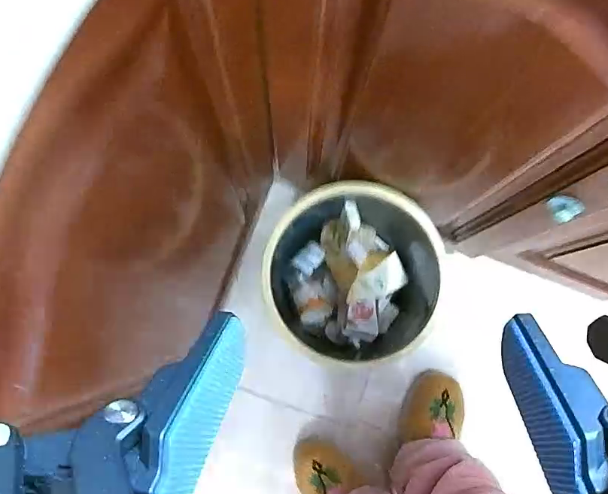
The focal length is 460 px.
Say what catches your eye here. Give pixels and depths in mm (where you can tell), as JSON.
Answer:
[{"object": "round trash bin", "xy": [351, 270], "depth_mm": 663}, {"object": "brown wooden cabinet doors", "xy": [521, 56]}, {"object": "pale tile floor", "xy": [287, 401], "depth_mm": 761}]

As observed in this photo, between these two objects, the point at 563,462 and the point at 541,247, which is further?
the point at 541,247

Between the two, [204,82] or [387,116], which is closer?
[204,82]

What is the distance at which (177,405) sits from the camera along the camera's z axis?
8.6cm

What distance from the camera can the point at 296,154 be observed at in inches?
23.98

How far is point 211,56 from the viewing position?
0.889 ft

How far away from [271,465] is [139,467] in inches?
29.74

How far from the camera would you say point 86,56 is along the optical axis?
134 mm

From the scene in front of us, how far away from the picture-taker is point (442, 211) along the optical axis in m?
0.621

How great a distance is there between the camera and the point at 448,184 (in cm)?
50.8

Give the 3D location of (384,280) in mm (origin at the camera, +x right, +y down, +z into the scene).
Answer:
(113, 49, 650)

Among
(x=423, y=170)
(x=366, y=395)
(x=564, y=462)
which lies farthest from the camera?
(x=366, y=395)

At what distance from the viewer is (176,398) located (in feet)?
0.289

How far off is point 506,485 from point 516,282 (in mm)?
401

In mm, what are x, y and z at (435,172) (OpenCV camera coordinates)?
(144, -81, 490)

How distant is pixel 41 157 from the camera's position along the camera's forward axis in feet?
0.442

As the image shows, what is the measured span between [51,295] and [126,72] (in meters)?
0.098

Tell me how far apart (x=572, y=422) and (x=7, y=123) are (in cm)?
13.3
